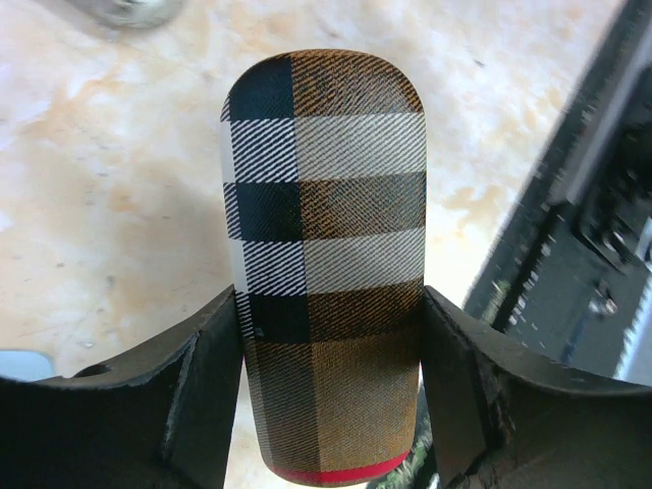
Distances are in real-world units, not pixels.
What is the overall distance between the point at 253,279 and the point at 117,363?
0.04 m

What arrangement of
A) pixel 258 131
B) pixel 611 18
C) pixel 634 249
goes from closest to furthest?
1. pixel 258 131
2. pixel 634 249
3. pixel 611 18

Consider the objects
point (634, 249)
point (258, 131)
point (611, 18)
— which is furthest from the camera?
point (611, 18)

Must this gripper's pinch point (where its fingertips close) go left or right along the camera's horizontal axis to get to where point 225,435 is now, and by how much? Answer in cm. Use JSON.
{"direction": "left", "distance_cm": 3.2}

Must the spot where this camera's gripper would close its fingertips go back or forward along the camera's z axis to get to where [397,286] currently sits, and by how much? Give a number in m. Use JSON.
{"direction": "back", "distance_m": 0.030}

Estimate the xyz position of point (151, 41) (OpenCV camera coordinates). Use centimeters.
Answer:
(-9.6, -10.9, 21.0)

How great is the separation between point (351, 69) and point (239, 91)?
0.03 m

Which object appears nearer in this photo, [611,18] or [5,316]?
[5,316]

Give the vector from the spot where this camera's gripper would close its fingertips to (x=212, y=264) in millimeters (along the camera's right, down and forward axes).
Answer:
(-65, -9, 65)

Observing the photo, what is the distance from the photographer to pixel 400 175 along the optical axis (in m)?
0.11

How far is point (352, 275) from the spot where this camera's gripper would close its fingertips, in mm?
37

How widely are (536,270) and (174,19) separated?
0.29 metres

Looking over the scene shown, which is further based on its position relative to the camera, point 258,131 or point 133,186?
point 133,186

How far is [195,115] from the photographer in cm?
21.6

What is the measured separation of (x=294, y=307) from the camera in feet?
0.38

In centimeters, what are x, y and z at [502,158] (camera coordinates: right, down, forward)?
(13.0, -6.6, 30.0)

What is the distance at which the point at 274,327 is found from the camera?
120 millimetres

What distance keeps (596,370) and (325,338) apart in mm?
294

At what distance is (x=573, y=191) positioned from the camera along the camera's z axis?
32.3cm

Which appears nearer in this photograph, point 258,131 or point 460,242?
point 258,131

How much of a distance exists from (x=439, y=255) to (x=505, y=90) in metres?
0.15

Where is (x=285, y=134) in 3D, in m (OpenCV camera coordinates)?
(-0.012, -0.029, 0.105)

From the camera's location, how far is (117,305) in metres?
0.20

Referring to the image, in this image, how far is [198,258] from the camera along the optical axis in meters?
0.21

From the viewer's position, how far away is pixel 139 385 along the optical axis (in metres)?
0.07

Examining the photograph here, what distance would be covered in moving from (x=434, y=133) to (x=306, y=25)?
11.0 centimetres

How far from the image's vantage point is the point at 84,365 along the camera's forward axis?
188 mm
